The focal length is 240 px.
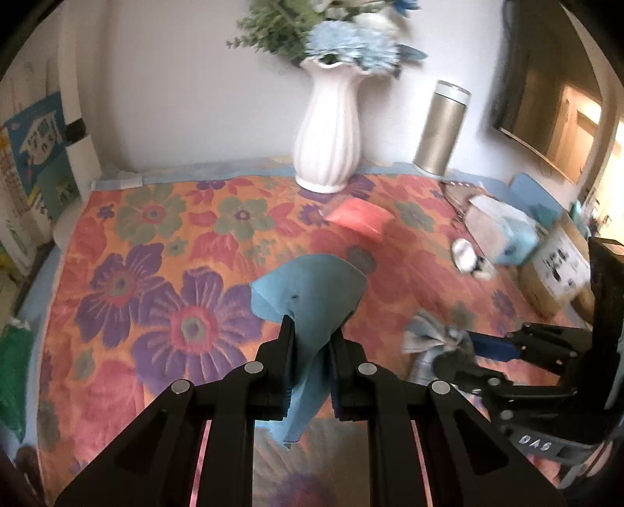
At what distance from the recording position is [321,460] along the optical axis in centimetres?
11.1

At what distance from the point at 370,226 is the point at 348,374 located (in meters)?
0.18

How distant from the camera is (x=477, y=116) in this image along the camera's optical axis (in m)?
0.38

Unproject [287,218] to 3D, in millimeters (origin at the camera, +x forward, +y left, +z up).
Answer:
(260, 24, 46)

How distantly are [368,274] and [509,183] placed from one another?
739 millimetres

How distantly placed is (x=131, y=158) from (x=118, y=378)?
1.129 feet

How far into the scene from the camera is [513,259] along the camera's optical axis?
0.800 feet

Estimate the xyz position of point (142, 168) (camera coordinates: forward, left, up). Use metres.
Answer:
(0.310, 0.281, 0.155)

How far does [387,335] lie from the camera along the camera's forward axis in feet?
0.59

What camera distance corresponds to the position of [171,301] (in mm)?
173

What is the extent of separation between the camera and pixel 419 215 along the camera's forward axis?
303 mm

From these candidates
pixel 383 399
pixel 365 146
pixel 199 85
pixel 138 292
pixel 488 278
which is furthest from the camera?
pixel 365 146

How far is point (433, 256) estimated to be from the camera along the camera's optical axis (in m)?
0.25

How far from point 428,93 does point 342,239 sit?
1.180 feet

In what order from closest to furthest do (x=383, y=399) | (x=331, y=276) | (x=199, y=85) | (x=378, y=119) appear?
(x=383, y=399) → (x=331, y=276) → (x=199, y=85) → (x=378, y=119)

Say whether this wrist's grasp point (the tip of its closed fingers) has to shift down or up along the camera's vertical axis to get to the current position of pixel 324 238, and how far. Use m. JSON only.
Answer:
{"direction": "up", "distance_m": 0.058}

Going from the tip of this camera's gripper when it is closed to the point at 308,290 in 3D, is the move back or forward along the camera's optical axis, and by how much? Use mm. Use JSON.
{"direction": "back", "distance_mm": 22}

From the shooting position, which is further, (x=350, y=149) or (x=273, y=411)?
(x=350, y=149)

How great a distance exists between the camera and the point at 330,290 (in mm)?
108

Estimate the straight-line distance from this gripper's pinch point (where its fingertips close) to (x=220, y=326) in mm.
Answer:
77

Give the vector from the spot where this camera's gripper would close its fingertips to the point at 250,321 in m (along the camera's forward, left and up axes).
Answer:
(0.043, 0.045, -0.011)

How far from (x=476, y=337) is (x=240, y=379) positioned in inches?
6.63

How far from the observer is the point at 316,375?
0.09 m

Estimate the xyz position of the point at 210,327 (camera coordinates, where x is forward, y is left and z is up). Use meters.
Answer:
(0.165, 0.075, -0.050)

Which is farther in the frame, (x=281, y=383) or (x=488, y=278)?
(x=488, y=278)

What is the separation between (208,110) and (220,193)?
0.15 m

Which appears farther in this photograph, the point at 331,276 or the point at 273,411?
the point at 331,276
